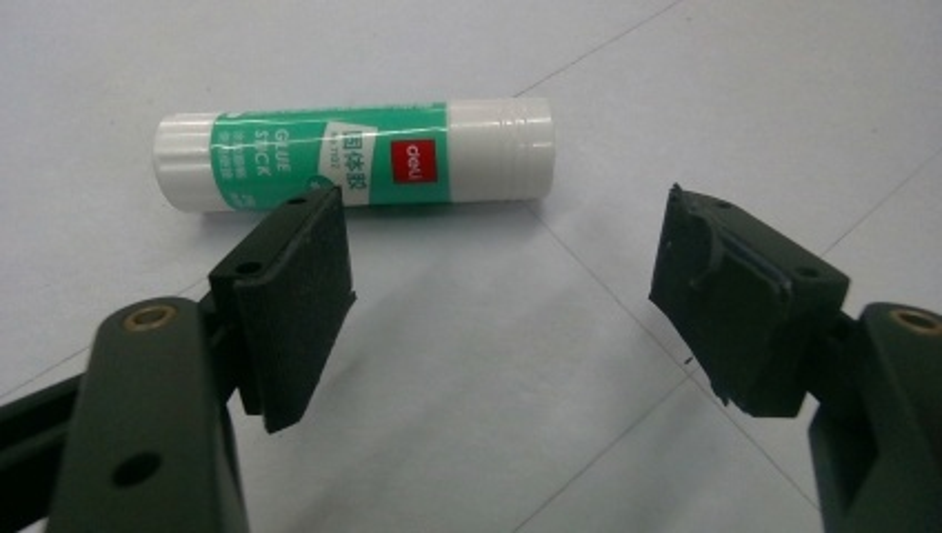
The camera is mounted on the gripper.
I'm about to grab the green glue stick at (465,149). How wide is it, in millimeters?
23

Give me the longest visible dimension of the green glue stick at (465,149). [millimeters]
99

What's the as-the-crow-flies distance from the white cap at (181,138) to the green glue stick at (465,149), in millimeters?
70

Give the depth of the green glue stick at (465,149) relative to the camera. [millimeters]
118

